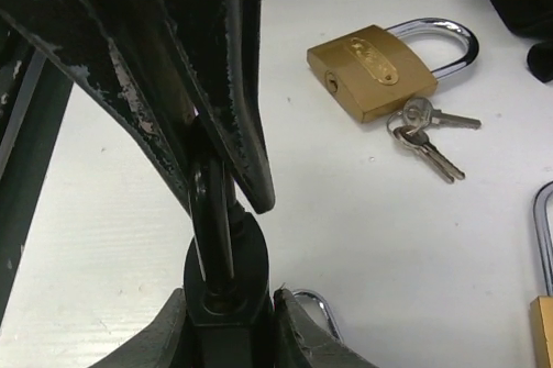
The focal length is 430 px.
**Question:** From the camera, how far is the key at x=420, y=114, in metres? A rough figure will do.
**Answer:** It's 0.24 m away.

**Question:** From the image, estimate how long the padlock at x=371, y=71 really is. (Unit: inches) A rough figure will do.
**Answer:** That's around 4 in.

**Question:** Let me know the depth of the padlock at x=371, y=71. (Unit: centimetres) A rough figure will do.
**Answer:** 25 cm.

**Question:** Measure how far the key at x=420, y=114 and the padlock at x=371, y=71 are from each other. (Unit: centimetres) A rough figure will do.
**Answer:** I get 4 cm.

